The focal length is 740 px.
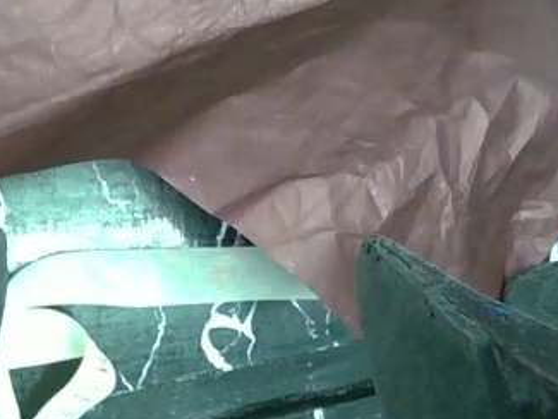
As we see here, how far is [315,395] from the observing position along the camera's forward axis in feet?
1.252

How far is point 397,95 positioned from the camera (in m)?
0.345

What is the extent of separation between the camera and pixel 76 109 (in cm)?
29.9

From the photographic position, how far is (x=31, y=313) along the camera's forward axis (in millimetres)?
301

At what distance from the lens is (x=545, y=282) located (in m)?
0.305

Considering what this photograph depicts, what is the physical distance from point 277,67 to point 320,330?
0.132 metres

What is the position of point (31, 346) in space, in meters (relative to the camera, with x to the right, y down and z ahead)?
(-0.103, 0.057, 0.301)

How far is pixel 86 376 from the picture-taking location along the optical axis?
308mm

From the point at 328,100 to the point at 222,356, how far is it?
12.7 cm

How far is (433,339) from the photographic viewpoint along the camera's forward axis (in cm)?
10.9

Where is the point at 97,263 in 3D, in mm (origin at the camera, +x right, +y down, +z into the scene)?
(-78, 23, 313)

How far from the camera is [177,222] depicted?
0.329 m

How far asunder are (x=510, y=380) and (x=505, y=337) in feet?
0.037

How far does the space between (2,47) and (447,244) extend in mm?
220

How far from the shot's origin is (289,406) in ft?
1.232

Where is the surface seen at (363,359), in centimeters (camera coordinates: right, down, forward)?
(4.1, 7.6, 39.1)
